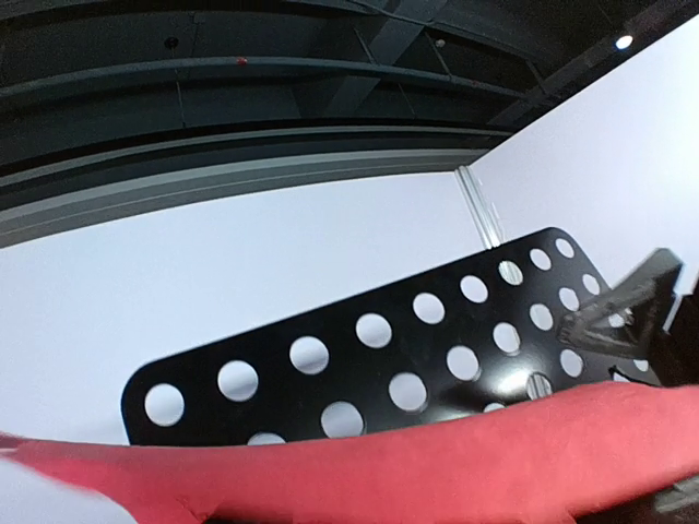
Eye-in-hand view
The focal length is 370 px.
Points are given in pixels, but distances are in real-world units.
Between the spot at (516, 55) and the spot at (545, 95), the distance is 0.5 meters.
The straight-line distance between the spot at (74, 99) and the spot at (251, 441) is 2.7 meters.
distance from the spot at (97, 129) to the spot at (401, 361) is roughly 2.5 meters
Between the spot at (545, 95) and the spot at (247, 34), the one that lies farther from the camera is the spot at (545, 95).
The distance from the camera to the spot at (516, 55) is 2.8 meters.
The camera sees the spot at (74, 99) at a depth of 1.7 meters.
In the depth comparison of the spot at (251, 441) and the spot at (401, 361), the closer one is the spot at (251, 441).
